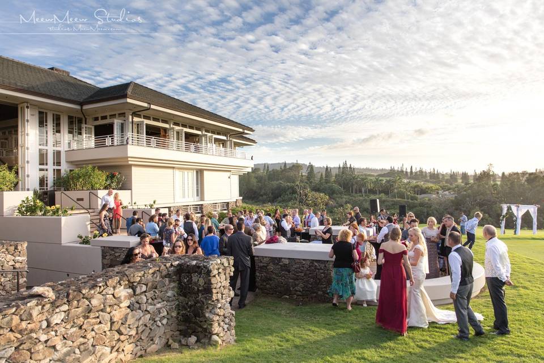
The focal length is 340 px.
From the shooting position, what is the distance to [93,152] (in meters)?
19.3

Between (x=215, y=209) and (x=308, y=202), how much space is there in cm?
2114

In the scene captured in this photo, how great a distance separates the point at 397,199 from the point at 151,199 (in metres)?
50.6

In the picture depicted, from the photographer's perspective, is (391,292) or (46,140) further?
(46,140)

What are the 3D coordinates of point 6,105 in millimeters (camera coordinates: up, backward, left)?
(4114, -18594, 14438)

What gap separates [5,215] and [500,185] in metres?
61.9

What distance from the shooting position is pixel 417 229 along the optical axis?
6605mm

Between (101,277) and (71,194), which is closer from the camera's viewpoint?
(101,277)

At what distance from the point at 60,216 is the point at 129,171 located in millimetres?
8083

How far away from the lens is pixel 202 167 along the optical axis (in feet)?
82.8

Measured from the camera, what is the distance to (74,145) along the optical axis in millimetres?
20391

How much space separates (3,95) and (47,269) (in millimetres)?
9798

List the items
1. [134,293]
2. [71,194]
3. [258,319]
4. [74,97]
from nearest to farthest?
1. [134,293]
2. [258,319]
3. [71,194]
4. [74,97]

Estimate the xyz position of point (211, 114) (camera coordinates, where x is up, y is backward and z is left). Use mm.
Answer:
(5625, -28641, 5056)

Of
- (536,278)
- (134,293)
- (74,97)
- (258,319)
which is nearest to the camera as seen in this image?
(134,293)

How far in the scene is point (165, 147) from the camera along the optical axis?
2288cm

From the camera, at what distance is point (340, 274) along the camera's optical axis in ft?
24.3

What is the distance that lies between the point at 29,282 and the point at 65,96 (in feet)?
36.4

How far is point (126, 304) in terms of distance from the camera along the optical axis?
541cm

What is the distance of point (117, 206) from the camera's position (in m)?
13.9

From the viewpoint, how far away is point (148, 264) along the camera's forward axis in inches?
239

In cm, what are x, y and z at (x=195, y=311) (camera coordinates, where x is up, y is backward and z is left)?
(-236, -623, 139)

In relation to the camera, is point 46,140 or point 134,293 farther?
point 46,140
